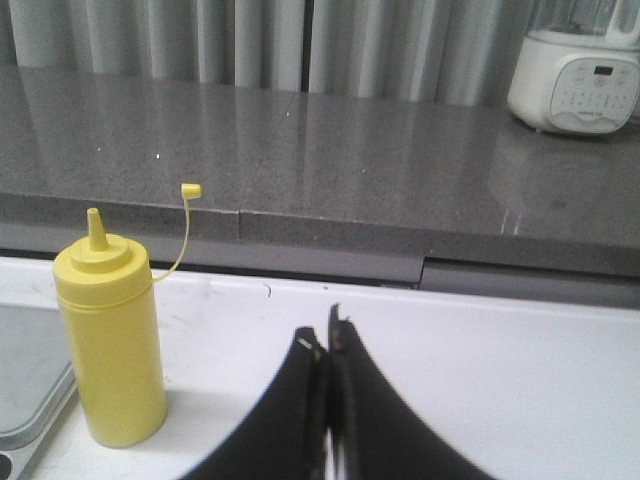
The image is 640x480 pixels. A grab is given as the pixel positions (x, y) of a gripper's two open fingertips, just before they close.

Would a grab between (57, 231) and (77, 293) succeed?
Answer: No

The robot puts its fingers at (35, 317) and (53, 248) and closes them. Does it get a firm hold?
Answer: No

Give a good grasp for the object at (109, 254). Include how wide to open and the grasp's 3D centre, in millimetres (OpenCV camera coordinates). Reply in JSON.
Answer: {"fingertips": [[48, 272], [148, 233]], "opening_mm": 72, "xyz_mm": [-146, 16, 337]}

